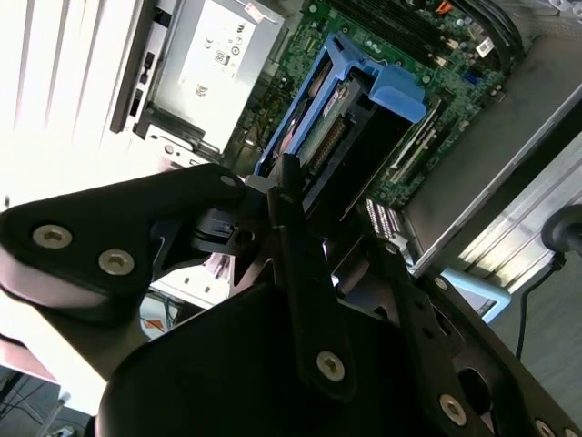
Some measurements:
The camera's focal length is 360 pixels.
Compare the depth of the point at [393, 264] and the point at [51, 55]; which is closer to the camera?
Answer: the point at [393, 264]
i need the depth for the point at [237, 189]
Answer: 4.4 in
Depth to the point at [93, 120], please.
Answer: 19.9 in
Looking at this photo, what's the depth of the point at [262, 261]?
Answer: 3.9 in
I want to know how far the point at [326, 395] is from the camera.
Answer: 2.4 in
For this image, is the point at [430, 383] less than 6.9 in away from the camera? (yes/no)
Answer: yes
